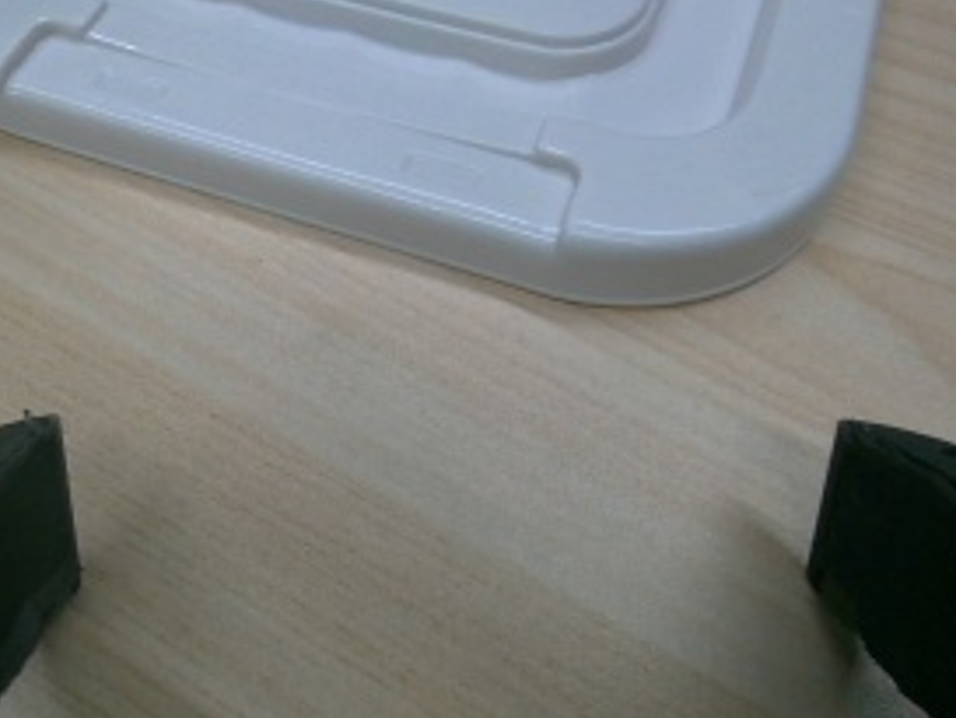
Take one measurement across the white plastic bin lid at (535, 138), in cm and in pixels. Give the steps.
True size ≈ 13.1 cm
Edges: (33, 138), (852, 138)
Size in the image = 852 - 33 = 819 px
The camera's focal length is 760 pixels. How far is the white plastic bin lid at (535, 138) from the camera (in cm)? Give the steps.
Depth = focal length × true size / size in the image = 760 × 13.1 / 819 = 12.2 cm
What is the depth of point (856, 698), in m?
0.089
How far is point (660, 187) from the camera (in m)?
0.109
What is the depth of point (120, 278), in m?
0.118
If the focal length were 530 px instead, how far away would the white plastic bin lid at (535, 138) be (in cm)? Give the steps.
Depth = focal length × true size / size in the image = 530 × 13.1 / 819 = 8.5 cm
